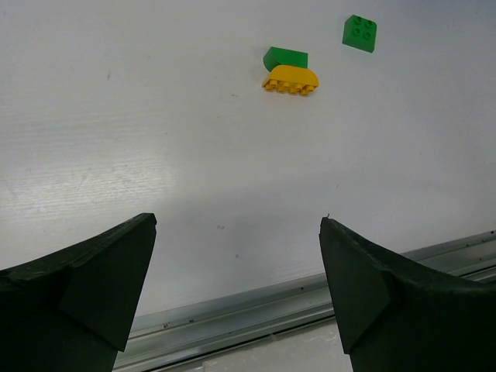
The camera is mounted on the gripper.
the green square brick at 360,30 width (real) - 4.4cm
